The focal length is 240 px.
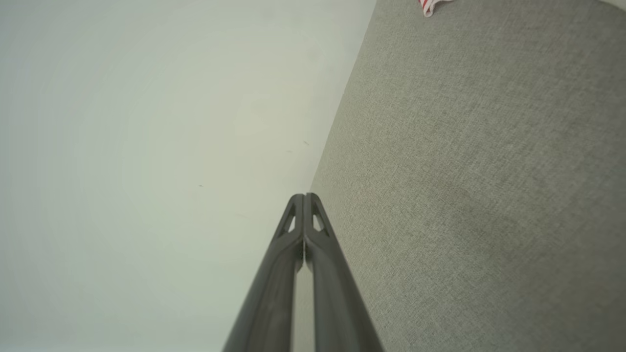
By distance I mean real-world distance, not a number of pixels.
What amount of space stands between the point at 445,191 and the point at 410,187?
3.8 cm

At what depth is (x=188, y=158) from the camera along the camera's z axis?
51.2 cm

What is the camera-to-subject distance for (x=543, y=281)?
0.113 metres

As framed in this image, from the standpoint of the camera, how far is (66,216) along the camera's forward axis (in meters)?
0.501

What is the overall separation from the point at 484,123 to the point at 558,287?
0.336 ft

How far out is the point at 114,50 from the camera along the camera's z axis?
0.406 metres

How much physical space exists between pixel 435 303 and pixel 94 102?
0.618 meters

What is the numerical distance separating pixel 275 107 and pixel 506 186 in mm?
446

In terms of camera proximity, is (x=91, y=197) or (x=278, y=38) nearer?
(x=278, y=38)

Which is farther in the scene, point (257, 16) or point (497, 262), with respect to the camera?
point (257, 16)

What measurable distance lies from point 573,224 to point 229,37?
0.525 meters

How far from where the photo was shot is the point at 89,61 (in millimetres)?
405

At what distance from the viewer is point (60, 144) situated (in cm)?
44.6

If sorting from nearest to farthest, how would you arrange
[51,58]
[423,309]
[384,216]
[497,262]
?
[497,262] → [423,309] → [384,216] → [51,58]

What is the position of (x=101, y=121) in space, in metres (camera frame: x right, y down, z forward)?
(-0.408, -0.142, 0.444)

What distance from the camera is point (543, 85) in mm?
124

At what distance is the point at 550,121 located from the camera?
0.119m

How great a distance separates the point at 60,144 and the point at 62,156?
0.97 inches

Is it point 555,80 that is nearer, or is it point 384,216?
point 555,80

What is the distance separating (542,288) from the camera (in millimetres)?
113

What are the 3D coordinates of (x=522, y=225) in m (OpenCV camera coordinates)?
(0.113, 0.017, 0.125)

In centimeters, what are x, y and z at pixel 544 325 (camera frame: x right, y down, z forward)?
(11.3, 6.4, 11.0)

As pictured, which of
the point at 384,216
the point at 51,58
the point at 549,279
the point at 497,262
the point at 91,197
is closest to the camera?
the point at 549,279
